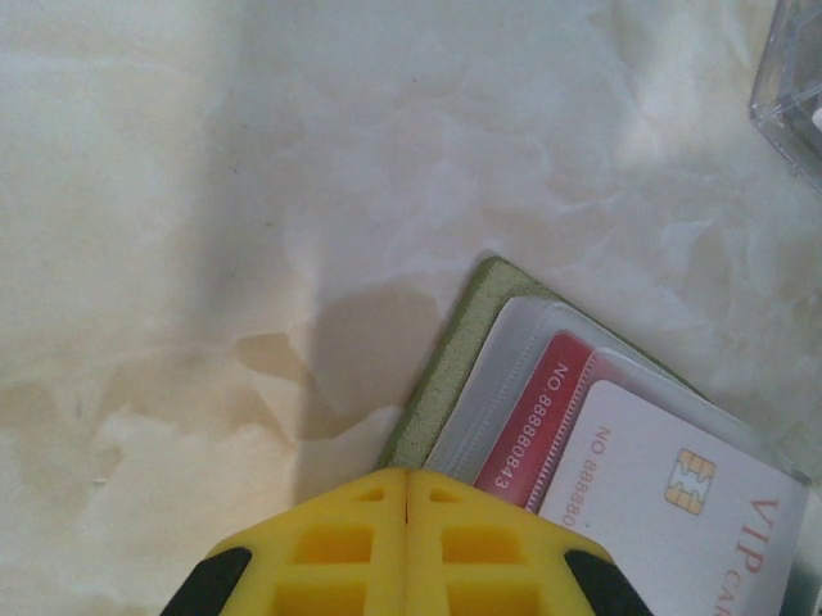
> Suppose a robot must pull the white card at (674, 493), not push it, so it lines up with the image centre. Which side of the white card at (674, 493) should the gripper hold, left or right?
Left.
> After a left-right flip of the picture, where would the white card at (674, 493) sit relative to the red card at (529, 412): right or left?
Left.
